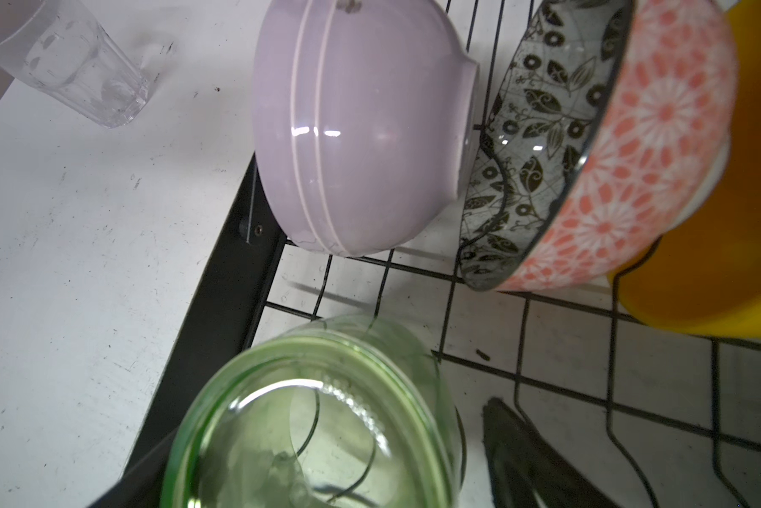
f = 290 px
In this shot, which object is farther from the gripper's fingertips, the yellow glossy bowl @ <686, 307> or the lilac bowl @ <365, 71>?
yellow glossy bowl

Relative to the pink-patterned bowl @ <661, 133>, which way is the lilac bowl @ <365, 71> in the photo: right or left?
left

If someone slid the pink-patterned bowl @ <661, 133> over to the yellow glossy bowl @ <686, 307>, would it travel up or down in the frame?
down

Destination is the pink-patterned bowl @ <661, 133>. Moving the yellow glossy bowl @ <686, 307> there: closer to the camera or farther from the camera?
closer

